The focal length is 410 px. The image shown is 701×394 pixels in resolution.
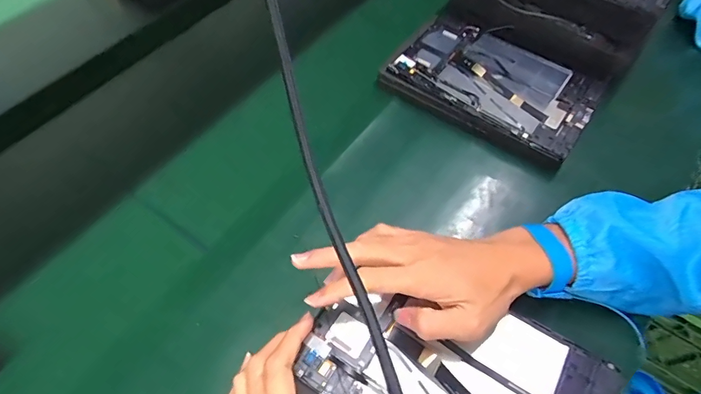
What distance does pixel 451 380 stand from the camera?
33.2cm

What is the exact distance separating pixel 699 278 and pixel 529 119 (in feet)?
0.752

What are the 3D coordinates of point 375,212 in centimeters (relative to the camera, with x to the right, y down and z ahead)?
(2.9, 1.7, 46.6)

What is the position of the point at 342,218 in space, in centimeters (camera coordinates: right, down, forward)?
(-0.9, 2.4, 47.1)

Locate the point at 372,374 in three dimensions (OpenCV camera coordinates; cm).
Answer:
(1.9, 14.7, 33.5)

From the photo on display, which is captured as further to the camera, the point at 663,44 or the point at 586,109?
the point at 663,44

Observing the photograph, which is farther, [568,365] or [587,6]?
[587,6]

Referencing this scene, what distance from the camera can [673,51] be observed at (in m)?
0.573

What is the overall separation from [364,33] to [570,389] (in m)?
0.581

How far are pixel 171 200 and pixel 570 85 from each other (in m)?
0.503

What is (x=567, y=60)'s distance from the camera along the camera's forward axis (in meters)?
0.537

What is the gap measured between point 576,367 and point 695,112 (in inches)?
17.85

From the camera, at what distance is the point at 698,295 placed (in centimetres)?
35.0

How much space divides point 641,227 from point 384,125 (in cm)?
28.6

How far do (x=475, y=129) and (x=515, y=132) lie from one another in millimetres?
45

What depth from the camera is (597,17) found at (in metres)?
0.482

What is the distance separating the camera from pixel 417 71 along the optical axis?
523 millimetres

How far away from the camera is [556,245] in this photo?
35.5cm

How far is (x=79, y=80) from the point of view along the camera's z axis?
0.608 metres

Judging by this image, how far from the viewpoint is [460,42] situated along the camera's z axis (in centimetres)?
55.3

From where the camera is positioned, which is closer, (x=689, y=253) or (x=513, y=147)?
(x=689, y=253)

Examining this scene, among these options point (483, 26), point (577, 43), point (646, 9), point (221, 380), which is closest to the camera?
point (221, 380)

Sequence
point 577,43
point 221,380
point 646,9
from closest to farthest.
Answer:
point 221,380 → point 646,9 → point 577,43
